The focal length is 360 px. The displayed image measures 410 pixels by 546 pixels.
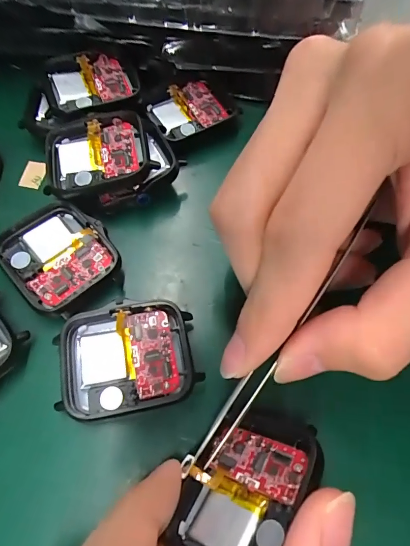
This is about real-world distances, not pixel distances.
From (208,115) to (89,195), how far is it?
7.5cm

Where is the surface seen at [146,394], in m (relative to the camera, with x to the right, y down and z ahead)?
(-0.020, 0.041, 0.121)

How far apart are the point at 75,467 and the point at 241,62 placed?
0.192 metres

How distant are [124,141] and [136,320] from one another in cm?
7.9

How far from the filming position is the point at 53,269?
14.0cm

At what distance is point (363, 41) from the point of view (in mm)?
86

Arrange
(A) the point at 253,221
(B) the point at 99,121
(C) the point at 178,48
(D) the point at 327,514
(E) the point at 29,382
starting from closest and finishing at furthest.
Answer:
(D) the point at 327,514 → (A) the point at 253,221 → (E) the point at 29,382 → (B) the point at 99,121 → (C) the point at 178,48

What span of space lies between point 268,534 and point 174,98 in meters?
0.184

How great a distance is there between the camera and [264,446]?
0.357 ft

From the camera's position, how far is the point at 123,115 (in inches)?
6.23

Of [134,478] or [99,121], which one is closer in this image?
[134,478]

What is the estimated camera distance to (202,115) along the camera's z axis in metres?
0.181

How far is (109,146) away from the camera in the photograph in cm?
15.6

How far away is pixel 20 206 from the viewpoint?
161 mm

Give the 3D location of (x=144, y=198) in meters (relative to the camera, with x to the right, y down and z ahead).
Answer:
(-0.026, -0.032, 0.154)

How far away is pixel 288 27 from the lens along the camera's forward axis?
169 mm

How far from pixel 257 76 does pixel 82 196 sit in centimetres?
11.2

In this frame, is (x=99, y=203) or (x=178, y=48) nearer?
(x=99, y=203)

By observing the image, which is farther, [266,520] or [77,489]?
[77,489]

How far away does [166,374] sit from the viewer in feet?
0.408

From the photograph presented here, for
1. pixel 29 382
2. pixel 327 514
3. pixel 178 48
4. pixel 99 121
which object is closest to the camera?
pixel 327 514

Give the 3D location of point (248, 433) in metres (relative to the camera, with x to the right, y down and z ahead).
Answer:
(0.014, 0.051, 0.114)
